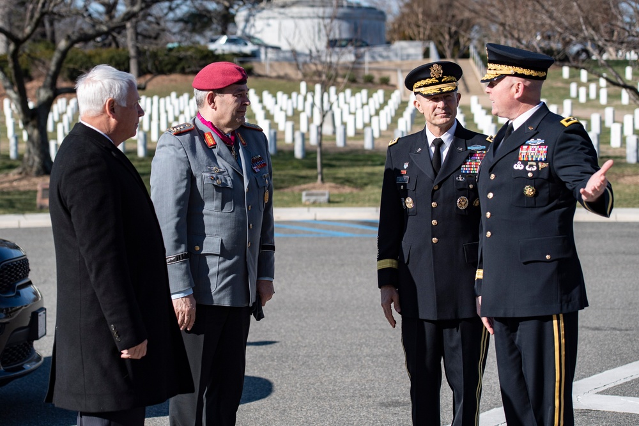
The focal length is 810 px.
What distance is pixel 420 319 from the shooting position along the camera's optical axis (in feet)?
13.6

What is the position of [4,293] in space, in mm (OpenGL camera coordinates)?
(-1877, -480, -4828)

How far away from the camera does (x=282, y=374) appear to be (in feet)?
19.0

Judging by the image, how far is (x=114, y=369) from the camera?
10.3 ft

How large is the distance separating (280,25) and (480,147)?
172 feet

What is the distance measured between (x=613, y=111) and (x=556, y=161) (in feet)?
87.5

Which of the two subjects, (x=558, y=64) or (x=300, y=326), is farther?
(x=558, y=64)

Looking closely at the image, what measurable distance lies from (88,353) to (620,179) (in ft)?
54.4

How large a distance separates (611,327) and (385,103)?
31.0m

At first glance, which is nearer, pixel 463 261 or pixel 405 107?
pixel 463 261

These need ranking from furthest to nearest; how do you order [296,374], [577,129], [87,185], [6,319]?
[296,374] → [6,319] → [577,129] → [87,185]

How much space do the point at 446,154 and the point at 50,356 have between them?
387cm

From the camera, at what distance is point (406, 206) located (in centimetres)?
420

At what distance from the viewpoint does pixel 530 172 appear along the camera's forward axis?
3.67 meters

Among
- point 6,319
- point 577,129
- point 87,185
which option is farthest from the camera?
point 6,319

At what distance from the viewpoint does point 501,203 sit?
12.3 ft

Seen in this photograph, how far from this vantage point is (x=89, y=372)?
3.14 metres

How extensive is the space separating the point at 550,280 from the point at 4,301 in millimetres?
3118

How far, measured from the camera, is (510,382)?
12.3 feet

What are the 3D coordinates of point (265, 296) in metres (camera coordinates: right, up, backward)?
(-0.28, -0.43, -4.18)

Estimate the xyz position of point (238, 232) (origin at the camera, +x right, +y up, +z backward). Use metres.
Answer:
(-0.39, -0.10, -3.96)

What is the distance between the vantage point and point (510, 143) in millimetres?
3783
